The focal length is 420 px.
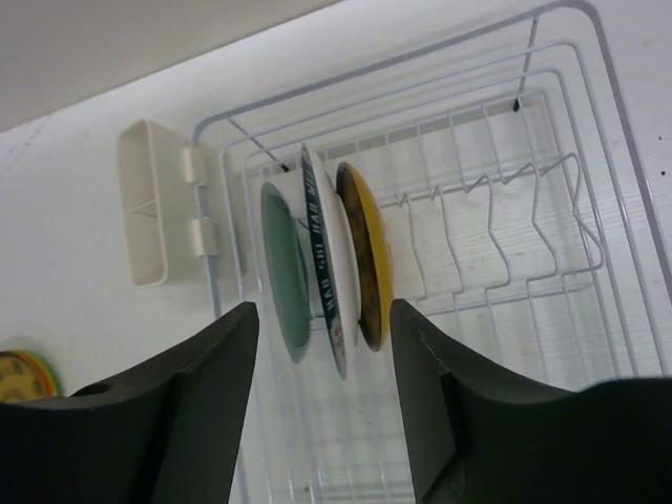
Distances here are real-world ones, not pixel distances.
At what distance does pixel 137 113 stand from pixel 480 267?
0.430 metres

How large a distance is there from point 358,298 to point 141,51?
390 millimetres

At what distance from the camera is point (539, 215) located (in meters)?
0.365

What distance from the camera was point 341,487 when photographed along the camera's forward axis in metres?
0.398

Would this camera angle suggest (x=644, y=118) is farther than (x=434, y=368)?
Yes

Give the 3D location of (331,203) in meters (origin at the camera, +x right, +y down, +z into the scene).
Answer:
(-0.004, -0.031, 0.248)

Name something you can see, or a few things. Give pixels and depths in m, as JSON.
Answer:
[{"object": "dish rack", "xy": [504, 210], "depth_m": 0.373}, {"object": "white cup holder", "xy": [152, 215], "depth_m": 0.316}]

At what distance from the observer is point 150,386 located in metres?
0.075

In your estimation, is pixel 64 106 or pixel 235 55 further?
pixel 64 106

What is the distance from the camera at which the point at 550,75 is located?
0.370 metres

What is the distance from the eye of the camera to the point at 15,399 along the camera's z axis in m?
0.496

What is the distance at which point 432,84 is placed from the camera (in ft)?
1.309

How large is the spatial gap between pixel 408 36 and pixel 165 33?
253 millimetres

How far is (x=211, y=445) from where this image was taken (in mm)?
95

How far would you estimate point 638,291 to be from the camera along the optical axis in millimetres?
339

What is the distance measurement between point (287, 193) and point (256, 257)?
0.242 feet

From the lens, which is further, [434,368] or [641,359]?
[641,359]

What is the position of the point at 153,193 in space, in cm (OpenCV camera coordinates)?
(-13.9, -4.6, 31.2)
